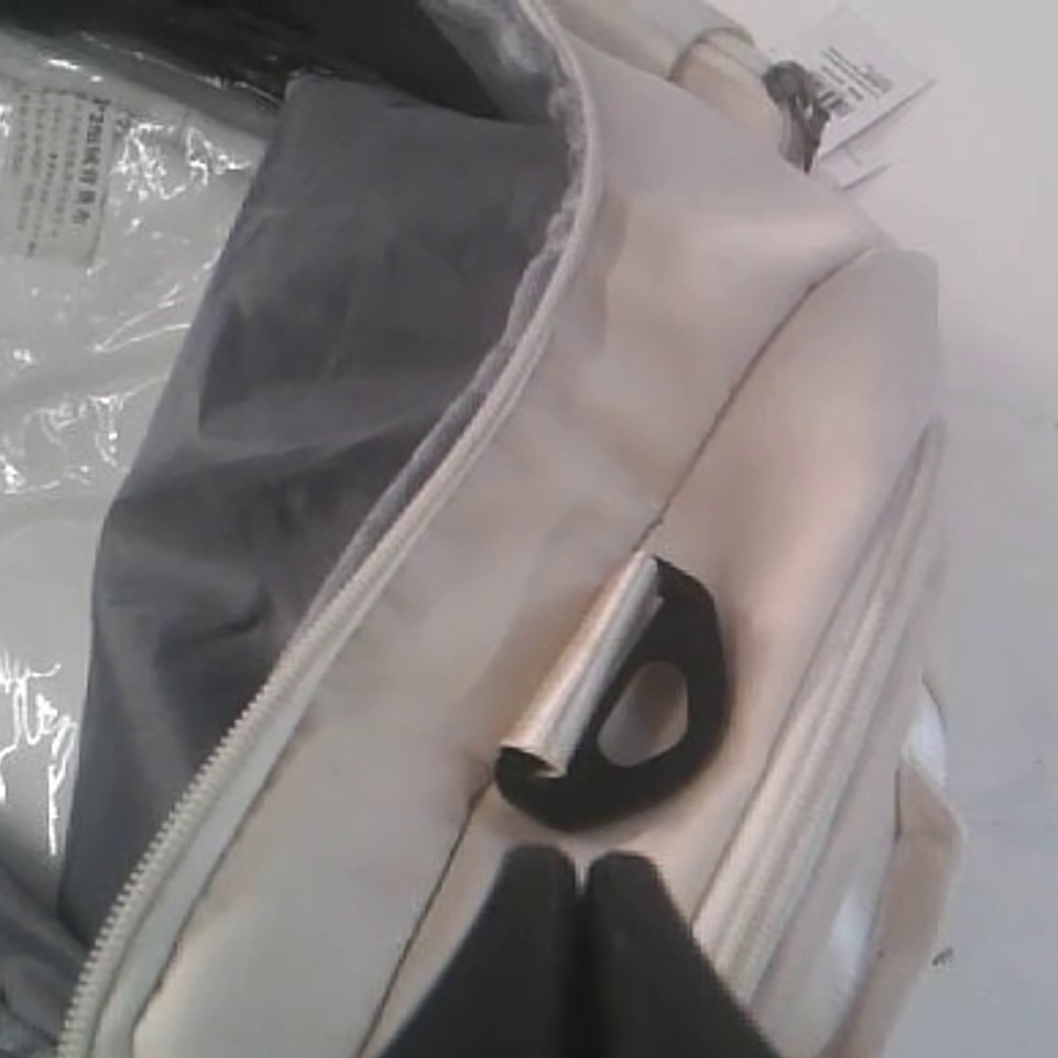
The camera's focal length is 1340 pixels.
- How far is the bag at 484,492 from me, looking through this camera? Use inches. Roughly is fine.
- It's about 9 inches away.
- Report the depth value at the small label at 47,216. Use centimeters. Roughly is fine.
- Close to 37 centimeters.
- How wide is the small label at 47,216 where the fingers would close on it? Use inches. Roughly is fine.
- Roughly 1 inch.
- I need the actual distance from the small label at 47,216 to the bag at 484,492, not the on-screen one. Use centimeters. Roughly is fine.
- It's about 21 centimeters.
